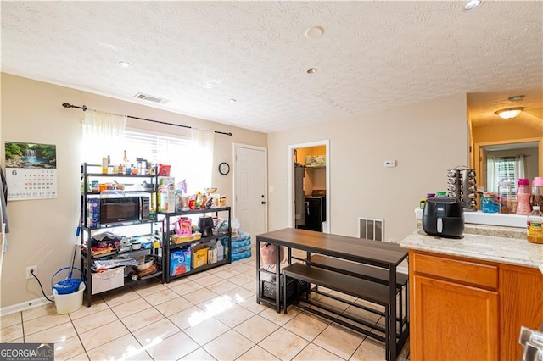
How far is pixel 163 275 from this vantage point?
3.13m

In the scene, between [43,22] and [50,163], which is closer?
[43,22]

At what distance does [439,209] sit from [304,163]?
481cm

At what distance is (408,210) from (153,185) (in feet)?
12.1

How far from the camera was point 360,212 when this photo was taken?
4.03 m

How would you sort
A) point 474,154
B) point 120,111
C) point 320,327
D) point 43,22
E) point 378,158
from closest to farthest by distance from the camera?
point 43,22 < point 320,327 < point 120,111 < point 378,158 < point 474,154

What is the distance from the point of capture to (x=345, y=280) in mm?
2135

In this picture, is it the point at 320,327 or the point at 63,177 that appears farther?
the point at 63,177

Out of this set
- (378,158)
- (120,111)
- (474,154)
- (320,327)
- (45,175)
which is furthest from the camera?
(474,154)

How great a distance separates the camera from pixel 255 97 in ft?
10.4

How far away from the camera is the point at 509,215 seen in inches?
66.5

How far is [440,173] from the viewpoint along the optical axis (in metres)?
3.25

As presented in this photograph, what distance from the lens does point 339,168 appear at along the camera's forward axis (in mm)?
4277

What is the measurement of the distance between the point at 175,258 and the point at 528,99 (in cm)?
534

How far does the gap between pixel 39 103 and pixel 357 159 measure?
14.1 ft

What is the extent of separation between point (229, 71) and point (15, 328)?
3.11 metres

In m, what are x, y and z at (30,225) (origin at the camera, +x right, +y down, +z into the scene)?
(-2.59, 0.49, 2.55)

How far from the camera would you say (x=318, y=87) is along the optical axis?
2857 millimetres

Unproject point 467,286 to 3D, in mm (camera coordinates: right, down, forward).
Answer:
(1151, 624, 1394)

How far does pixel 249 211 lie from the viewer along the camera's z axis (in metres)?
4.93

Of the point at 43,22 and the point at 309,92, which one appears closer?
the point at 43,22

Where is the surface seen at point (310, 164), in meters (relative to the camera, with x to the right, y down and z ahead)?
(1.03, -0.42, 6.33)

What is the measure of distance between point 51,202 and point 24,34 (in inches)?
68.1
